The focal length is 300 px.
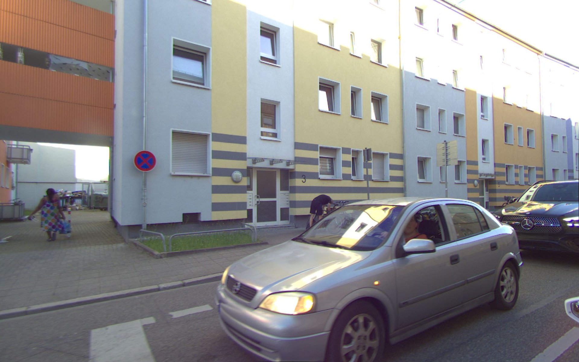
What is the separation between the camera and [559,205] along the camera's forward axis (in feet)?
20.6

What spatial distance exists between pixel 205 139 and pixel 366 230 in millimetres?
7397

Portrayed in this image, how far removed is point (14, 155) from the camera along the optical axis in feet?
66.2

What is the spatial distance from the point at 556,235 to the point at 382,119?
33.0ft

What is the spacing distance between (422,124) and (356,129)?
18.3ft

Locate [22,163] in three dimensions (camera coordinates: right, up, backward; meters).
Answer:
(-23.57, 1.63, -25.99)

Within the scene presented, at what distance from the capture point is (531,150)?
76.0 feet

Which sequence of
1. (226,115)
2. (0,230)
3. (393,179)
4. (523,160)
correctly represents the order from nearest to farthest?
(226,115)
(0,230)
(393,179)
(523,160)

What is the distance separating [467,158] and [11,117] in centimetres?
2229

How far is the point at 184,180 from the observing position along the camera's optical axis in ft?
30.5

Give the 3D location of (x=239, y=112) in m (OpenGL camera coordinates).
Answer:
(-1.83, 2.39, -10.39)

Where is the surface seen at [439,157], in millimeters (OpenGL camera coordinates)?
(6491, 1081, -13022)

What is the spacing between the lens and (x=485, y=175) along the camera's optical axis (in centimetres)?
1985

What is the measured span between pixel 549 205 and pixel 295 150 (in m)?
7.81

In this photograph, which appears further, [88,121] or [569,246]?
[88,121]

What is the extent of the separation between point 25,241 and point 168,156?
4.51 m

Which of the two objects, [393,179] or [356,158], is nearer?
[356,158]

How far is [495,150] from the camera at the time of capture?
20289mm

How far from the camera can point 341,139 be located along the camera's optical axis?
42.9 ft

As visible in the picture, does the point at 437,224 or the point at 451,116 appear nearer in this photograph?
the point at 437,224

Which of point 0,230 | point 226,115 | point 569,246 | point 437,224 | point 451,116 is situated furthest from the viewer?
point 451,116

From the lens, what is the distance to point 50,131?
38.3ft

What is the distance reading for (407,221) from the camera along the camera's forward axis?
11.4 ft
